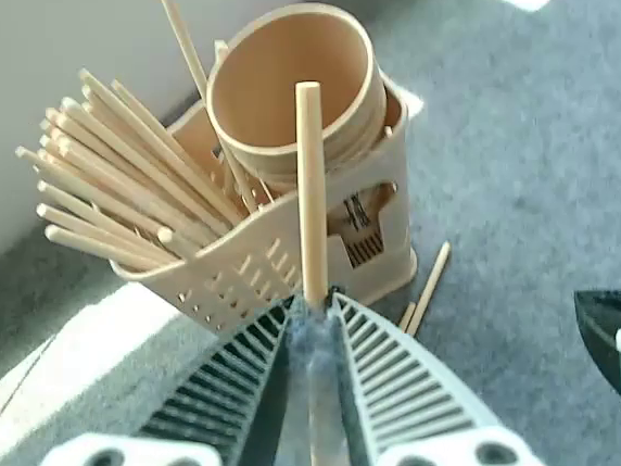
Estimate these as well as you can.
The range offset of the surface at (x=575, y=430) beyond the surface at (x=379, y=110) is 8.0 centimetres.
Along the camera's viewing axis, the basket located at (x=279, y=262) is 25.1 centimetres out.
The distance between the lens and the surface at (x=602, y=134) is 36.8 centimetres.
